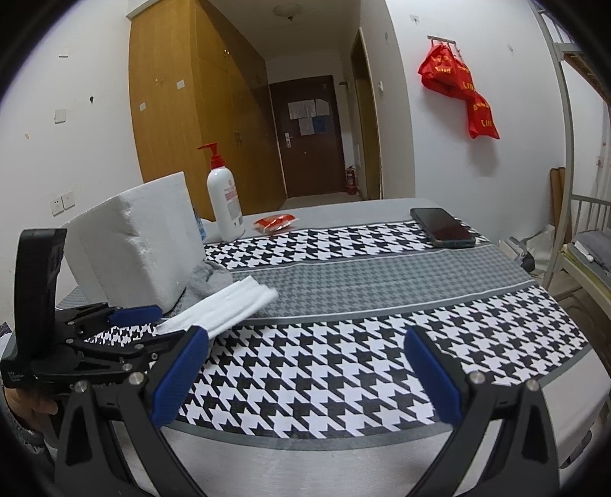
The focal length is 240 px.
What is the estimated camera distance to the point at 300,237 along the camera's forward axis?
1.311 ft

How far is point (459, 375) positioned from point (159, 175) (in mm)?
1796

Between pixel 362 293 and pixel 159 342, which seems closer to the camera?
pixel 159 342

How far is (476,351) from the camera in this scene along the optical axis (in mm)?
145

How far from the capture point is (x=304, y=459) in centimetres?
10.4

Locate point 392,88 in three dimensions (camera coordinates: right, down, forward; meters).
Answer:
(0.549, -1.091, 1.112)

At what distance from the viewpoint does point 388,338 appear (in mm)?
184

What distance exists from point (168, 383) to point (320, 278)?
0.745 ft

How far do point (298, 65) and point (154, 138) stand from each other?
9.475 feet

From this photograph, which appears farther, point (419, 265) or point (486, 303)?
point (419, 265)

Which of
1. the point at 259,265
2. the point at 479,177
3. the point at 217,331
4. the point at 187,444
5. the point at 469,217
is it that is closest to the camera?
the point at 187,444

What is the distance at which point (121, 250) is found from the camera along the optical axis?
0.668 feet

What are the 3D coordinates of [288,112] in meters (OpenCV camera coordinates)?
(-0.273, -2.337, 3.171)

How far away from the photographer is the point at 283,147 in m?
3.460

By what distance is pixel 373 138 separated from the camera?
233.5 centimetres

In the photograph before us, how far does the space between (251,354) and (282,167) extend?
380.1cm

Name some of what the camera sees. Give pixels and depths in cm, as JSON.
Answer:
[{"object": "white foam block", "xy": [134, 241], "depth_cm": 20.6}, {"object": "phone", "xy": [443, 228], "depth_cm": 33.0}, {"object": "folded white cloth", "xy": [229, 306], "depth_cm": 20.2}, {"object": "pump bottle", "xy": [225, 203], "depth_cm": 40.5}, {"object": "crumpled grey cloth", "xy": [208, 281], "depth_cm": 28.9}]

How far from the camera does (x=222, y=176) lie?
389 mm
